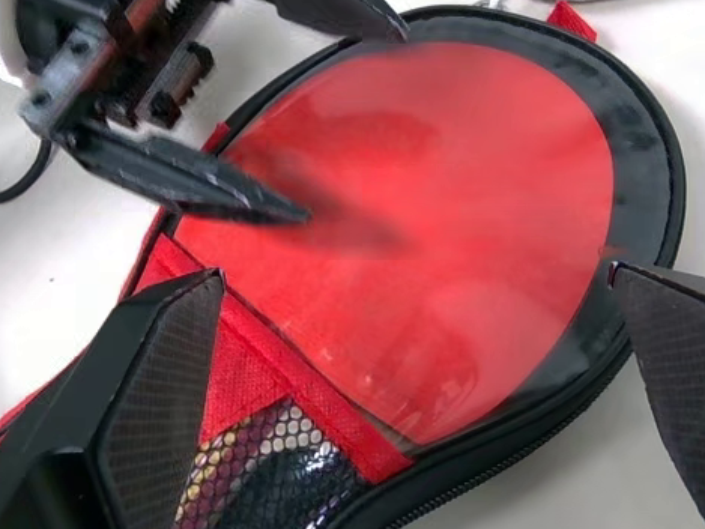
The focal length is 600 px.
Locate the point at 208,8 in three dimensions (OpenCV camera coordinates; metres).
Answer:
(-0.050, -0.089, 0.202)

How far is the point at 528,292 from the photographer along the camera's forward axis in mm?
174

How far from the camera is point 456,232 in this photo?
0.620 ft

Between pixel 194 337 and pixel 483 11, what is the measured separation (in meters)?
0.192

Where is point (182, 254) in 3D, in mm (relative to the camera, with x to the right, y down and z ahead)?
(-58, -3, 204)

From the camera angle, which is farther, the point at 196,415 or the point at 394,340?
the point at 394,340

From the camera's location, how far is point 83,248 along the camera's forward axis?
0.247 metres

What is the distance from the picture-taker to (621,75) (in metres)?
0.198

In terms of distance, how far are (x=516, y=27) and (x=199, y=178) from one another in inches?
5.33

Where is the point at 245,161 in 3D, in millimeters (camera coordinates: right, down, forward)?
(-41, -39, 225)

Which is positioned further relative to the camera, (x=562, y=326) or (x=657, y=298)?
(x=562, y=326)

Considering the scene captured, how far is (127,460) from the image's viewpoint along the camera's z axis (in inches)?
2.57

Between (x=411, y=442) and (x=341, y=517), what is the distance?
26mm

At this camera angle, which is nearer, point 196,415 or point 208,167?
point 196,415

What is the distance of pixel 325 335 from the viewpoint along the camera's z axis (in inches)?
7.24

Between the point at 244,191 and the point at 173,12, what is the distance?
7.0cm

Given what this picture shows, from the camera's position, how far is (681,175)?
17.6cm

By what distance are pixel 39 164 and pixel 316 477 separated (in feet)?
0.676

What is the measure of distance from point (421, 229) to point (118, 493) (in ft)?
0.467

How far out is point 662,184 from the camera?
176 millimetres

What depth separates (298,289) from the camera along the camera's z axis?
19.3cm
